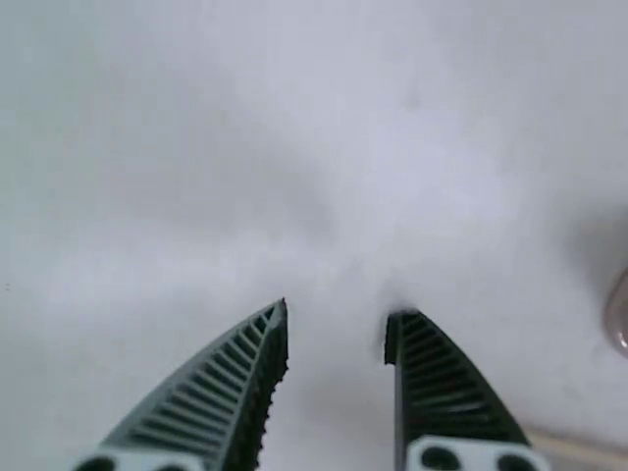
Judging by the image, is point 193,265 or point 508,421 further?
point 193,265

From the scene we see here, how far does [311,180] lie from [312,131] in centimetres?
1.5

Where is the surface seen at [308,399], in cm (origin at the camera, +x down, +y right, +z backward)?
(5.8, 0.1, -15.4)

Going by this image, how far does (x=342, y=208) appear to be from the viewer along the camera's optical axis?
142mm

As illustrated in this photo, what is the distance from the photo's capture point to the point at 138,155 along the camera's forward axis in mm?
134

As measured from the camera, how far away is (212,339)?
0.150 m

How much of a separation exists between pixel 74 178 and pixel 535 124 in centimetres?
14.3

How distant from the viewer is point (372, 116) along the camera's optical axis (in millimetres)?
137

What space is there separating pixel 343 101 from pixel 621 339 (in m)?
0.122

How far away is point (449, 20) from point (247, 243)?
9.1 cm

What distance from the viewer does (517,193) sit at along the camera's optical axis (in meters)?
0.146

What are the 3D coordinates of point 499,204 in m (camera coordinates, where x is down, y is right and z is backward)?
(-0.009, 0.064, -0.146)

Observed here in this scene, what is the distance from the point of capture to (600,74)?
0.456 feet

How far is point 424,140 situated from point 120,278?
0.105 metres

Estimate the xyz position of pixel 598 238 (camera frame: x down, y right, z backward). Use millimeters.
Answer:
(3, 99, -151)

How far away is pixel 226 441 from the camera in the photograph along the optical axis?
0.083 m

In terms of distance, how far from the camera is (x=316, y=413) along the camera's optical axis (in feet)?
0.512

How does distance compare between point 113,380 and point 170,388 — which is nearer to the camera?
point 170,388

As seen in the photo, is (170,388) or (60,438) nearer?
(170,388)

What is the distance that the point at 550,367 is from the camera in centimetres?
16.0

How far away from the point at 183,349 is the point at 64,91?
0.283 ft
